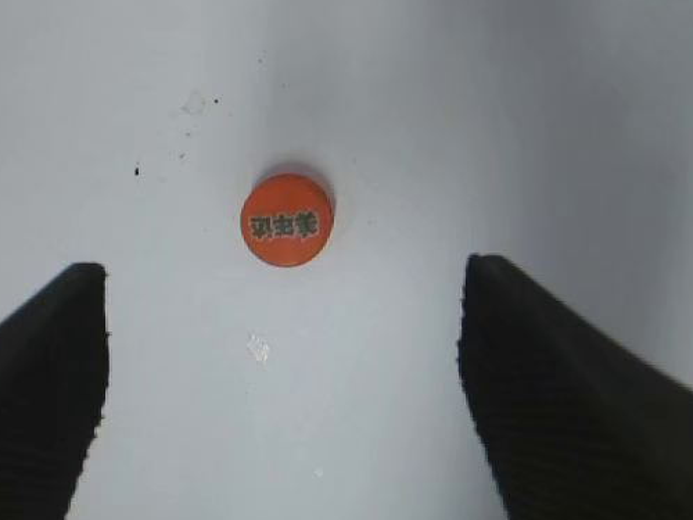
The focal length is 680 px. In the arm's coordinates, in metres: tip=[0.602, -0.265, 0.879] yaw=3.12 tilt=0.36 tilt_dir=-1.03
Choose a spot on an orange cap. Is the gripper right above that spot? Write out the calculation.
Orange cap: pixel (287, 211)
Where the gripper would land: (342, 209)
Error right in the image ≈ -0.016 m
Error up in the image ≈ 0.002 m
Image right, in the arm's axes = (cos(yaw), sin(yaw)) = (cos(3.12), sin(3.12)) = (-1.000, 0.022)
Image up, in the arm's axes = (-sin(yaw), cos(yaw)) = (-0.022, -1.000)
Move = error right * image right + error up * image up = -0.016 * (-1.000, 0.022) + 0.002 * (-0.022, -1.000) = (0.016, -0.002) m
New position = tip + move = (0.602, -0.265) + (0.016, -0.002) = (0.618, -0.267) m
Distance to move = sqrt(0.016^2 + (-0.002)^2) = 0.016 m
Lined up (within 0.02 m)? 0.016 < 0.02, so yes
